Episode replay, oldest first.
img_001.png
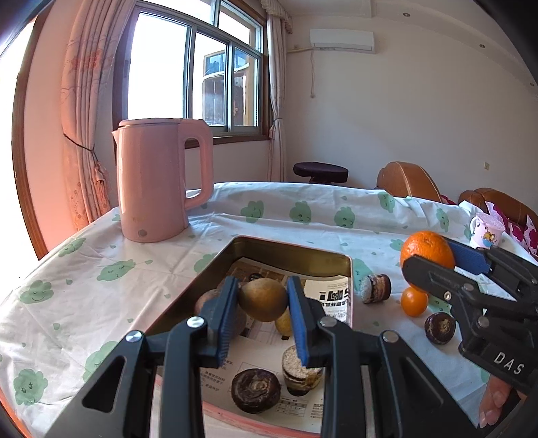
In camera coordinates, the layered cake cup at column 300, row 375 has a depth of 11.2 cm.
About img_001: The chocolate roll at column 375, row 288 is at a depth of 20.4 cm.
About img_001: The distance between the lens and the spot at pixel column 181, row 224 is 36.3 cm.
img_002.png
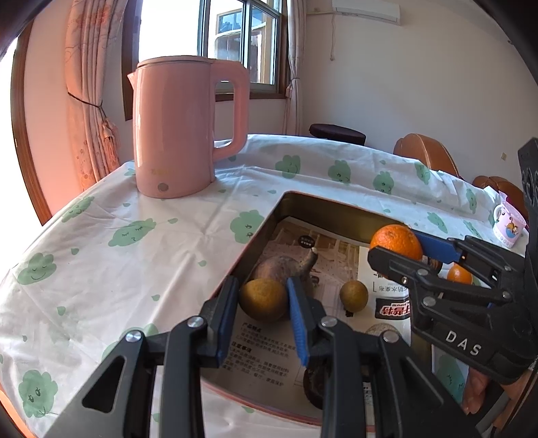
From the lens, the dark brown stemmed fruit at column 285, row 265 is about 13.7 cm away.
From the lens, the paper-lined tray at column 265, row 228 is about 18.4 cm away.
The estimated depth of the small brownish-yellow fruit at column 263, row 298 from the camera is 10.4 cm.
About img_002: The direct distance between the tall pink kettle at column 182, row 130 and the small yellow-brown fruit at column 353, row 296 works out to 28.7 cm.
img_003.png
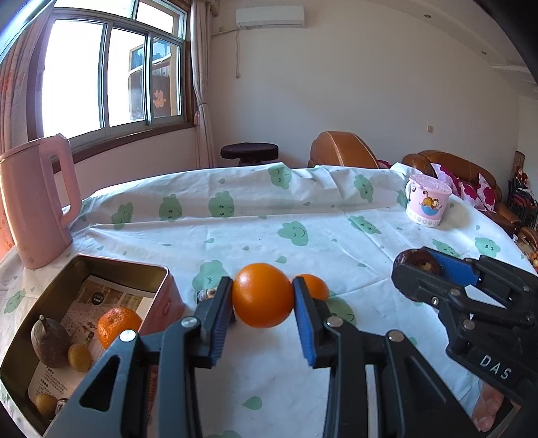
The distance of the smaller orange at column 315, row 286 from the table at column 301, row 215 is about 19.1 cm.
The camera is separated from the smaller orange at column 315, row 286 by 17.9 cm.
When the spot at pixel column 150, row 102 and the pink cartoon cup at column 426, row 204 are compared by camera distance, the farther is the spot at pixel column 150, row 102.
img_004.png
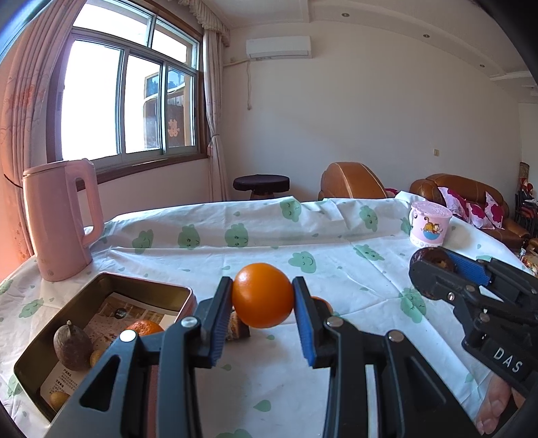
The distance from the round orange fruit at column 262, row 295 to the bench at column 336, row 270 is 23.0 cm.
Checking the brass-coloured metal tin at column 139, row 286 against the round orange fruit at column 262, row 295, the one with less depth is the round orange fruit.
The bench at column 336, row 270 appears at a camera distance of 30.0 cm.
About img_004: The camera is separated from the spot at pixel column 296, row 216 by 41.4 cm.
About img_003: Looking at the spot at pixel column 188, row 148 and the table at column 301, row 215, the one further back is the spot at pixel column 188, row 148.
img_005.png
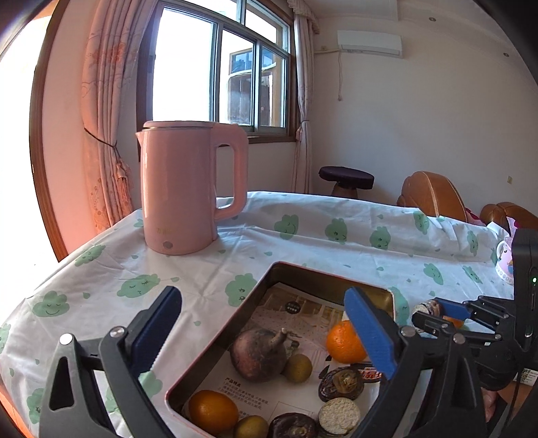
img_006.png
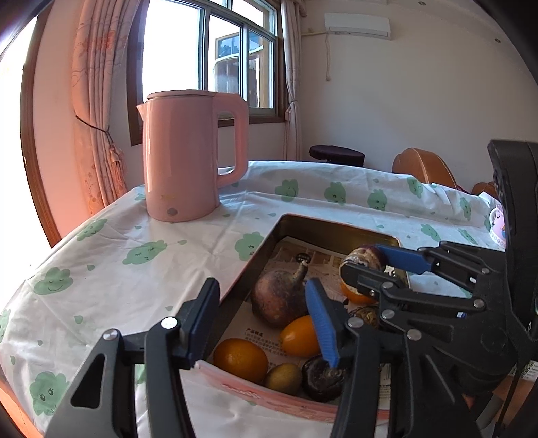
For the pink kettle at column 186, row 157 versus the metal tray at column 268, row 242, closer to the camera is the metal tray.
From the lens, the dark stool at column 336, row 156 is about 190.4 cm away.
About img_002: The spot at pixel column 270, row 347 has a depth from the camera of 12.8 cm.
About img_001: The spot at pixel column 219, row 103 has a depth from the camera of 159.0 cm.
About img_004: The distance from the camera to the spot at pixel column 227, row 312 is 9.2 cm.
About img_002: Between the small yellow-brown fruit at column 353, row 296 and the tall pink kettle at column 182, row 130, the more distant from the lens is the tall pink kettle.
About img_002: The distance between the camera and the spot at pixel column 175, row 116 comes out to 24.1 cm.
